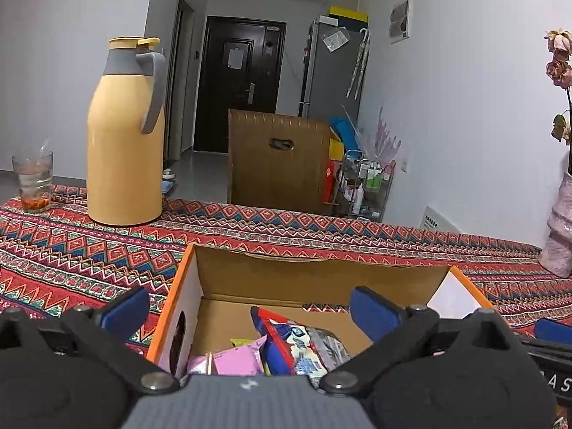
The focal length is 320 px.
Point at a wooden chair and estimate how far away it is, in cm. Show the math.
Location: (277, 166)
Opposite edges: (228, 157), (327, 167)
Apparent size = √((327 - 228)² + (167 - 157)²) = 100 px
Actual size ≈ 37.6 cm
Distance = focal length · actual size / apparent size = 320 · 37.6 / 100 = 120.3 cm
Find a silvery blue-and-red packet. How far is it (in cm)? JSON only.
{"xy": [306, 347], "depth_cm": 24.2}
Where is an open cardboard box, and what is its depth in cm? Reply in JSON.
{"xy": [311, 276], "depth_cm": 34.2}
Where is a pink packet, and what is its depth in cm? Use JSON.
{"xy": [239, 360], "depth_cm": 22.1}
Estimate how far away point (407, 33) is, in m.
1.700
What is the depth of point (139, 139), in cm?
46.0
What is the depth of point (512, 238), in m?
0.803
